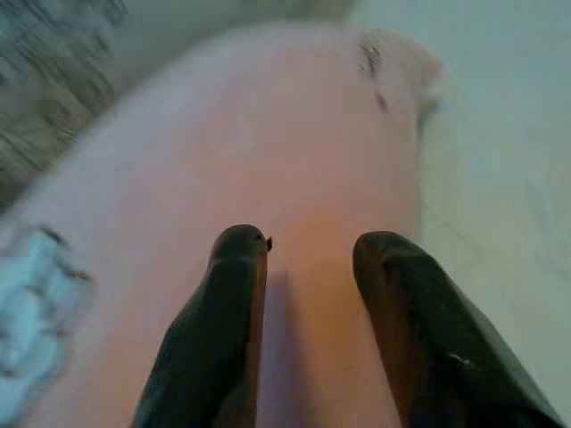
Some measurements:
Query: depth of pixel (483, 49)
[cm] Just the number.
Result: 41.5
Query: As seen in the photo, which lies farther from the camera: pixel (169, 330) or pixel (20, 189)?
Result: pixel (20, 189)
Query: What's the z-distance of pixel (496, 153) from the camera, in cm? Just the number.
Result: 29.6
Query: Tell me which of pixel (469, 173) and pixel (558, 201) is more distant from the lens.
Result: pixel (469, 173)
